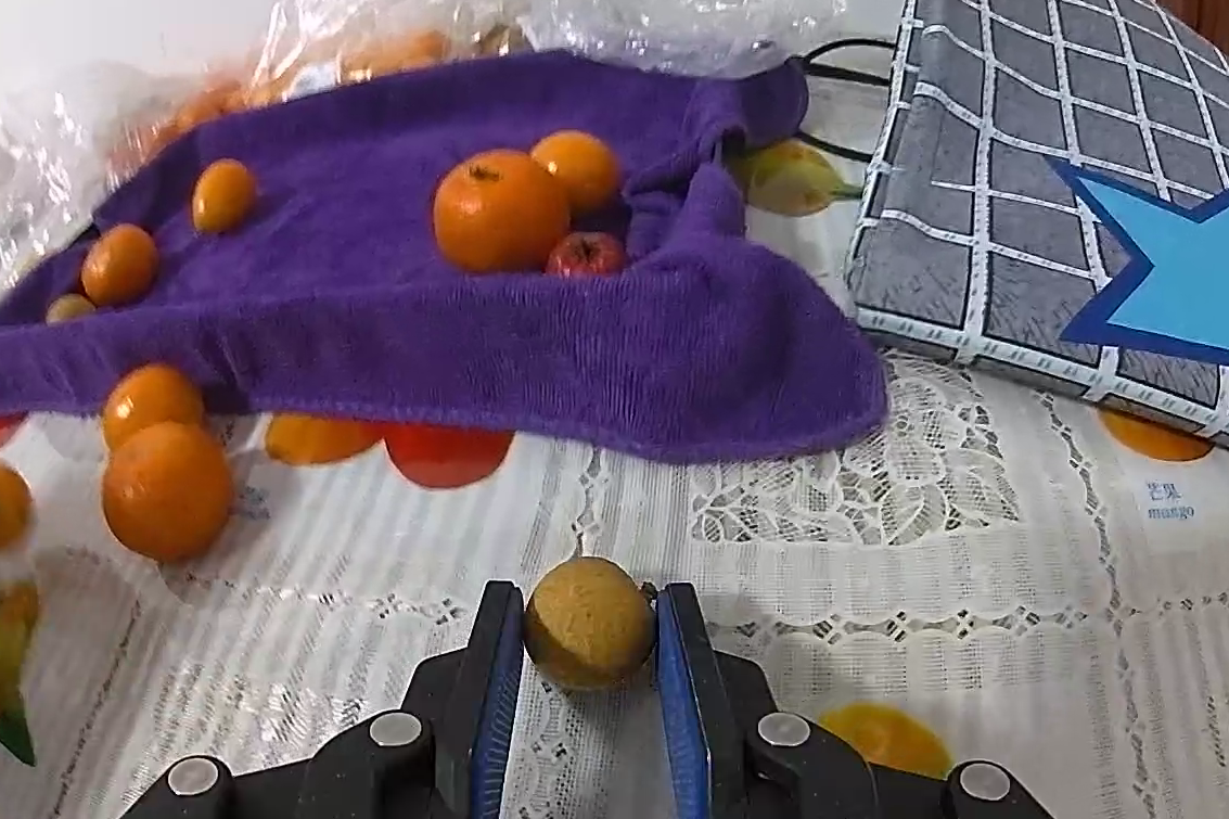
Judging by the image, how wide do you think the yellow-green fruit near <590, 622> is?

Approximately 2.3 centimeters.

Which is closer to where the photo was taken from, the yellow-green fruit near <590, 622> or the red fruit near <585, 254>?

That's the yellow-green fruit.

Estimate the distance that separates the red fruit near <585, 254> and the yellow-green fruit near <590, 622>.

11.1 centimeters

